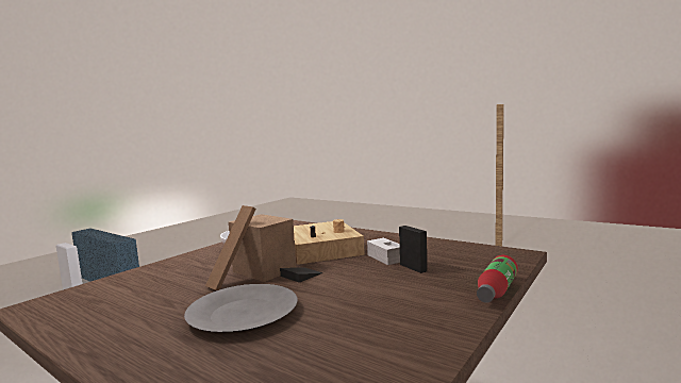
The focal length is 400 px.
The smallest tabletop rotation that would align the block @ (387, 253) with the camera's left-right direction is 63 deg.
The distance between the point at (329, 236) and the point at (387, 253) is 7.0 inches.
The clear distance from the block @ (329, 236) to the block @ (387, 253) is 0.4 inches.
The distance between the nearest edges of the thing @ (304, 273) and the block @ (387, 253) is 6.1 inches.
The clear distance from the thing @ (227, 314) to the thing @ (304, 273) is 2.7 inches.
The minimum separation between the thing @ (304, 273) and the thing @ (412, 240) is 7.5 inches.
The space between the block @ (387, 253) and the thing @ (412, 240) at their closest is 0.6 inches.
